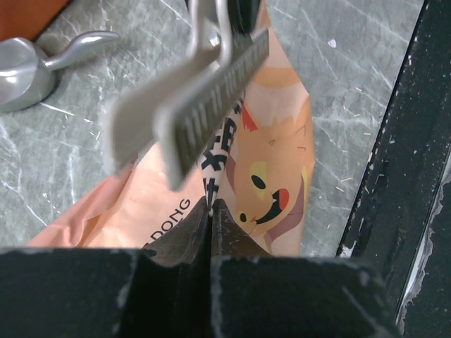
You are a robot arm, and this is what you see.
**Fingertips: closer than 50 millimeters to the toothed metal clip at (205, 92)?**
no

